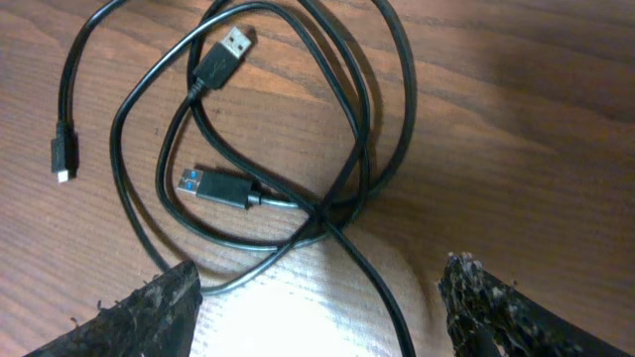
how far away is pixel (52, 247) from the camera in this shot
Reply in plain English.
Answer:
About 18.7 centimeters from the camera.
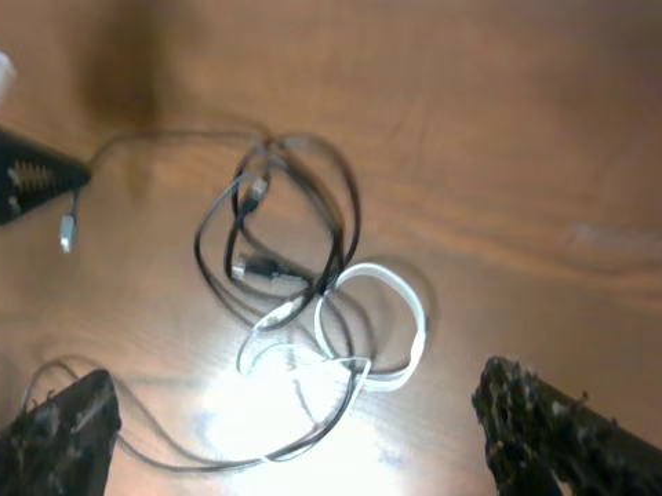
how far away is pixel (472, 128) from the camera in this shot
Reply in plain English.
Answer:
About 38.1 centimeters from the camera.
